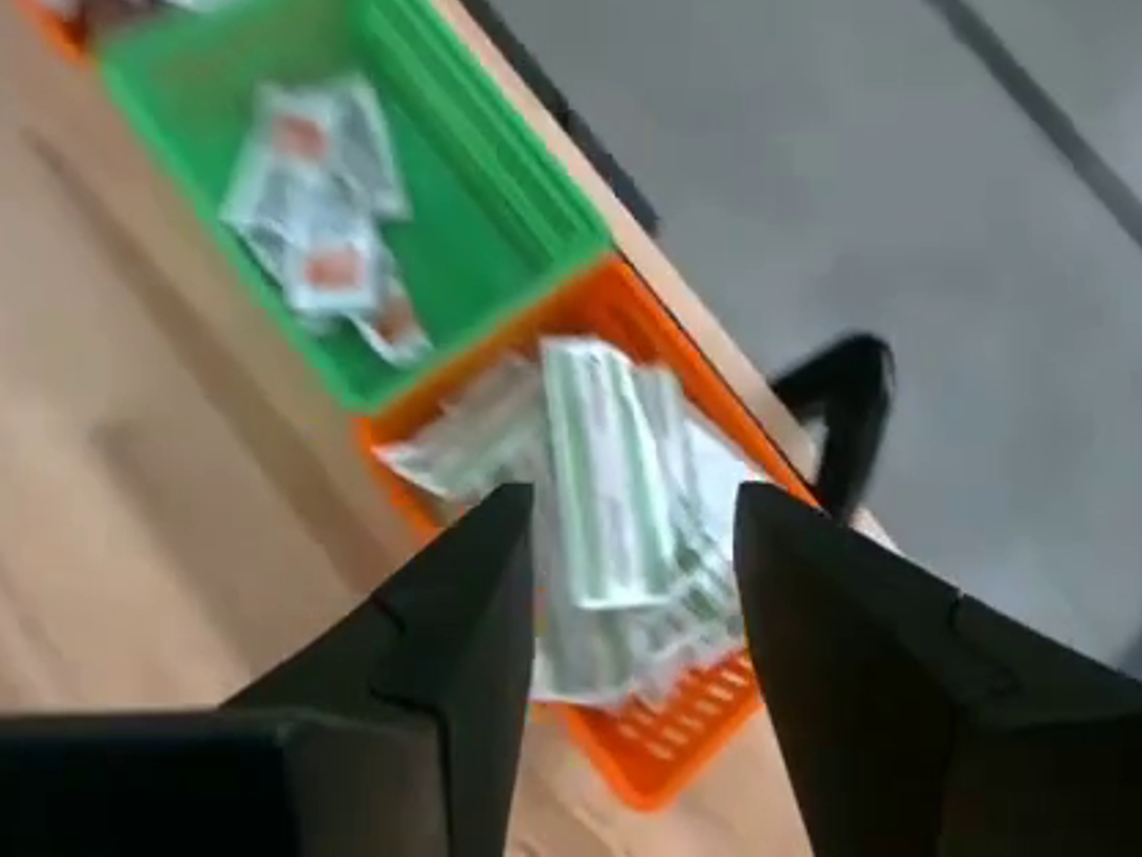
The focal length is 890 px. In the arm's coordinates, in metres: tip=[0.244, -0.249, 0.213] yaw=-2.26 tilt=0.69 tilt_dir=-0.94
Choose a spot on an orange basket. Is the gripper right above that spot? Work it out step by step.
Orange basket: at (646, 745)
Going straight down, the gripper lands at: (466, 600)
Offset right in the image ≈ 0.052 m
Offset up in the image ≈ -0.046 m
Image right, in the arm's axes = (cos(yaw), sin(yaw)) = (cos(-2.26), sin(-2.26)) = (-0.636, -0.772)
Image up, in the arm's axes = (-sin(yaw), cos(yaw)) = (0.772, -0.636)
Move = offset right * image right + offset up * image up = 0.052 * (-0.636, -0.772) + (-0.046) * (0.772, -0.636) = (-0.069, -0.011) m
New position = tip + move = (0.244, -0.249) + (-0.069, -0.011) = (0.175, -0.260) m
Distance to move = sqrt((-0.069)^2 + (-0.011)^2) = 0.070 m
Lined up (within 0.02 m)? 0.070 >= 0.02, so no
